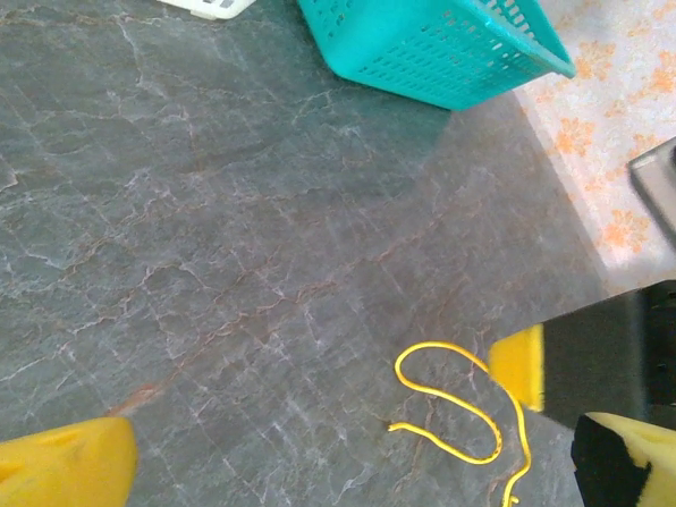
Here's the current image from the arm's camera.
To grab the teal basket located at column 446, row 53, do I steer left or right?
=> Right
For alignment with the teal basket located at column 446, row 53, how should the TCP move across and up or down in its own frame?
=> 0.066 m right; 0.075 m up
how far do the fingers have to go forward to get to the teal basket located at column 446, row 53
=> 0.283 m
